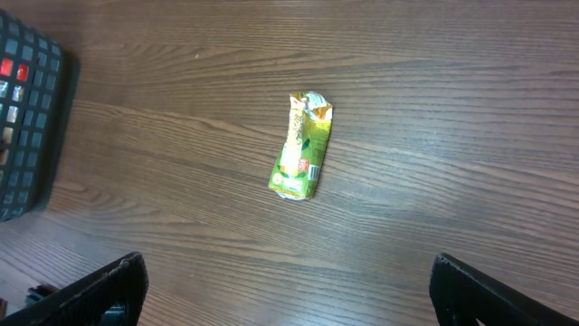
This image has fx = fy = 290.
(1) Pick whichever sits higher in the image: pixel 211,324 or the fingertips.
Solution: The fingertips
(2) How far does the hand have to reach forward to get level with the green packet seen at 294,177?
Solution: Approximately 25.7 cm
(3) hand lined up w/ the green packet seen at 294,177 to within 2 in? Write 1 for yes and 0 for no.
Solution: 0
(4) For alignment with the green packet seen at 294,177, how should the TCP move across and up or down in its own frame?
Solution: Right 0.8 cm; down 10.0 cm
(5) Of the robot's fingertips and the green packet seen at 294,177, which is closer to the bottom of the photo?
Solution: The robot's fingertips
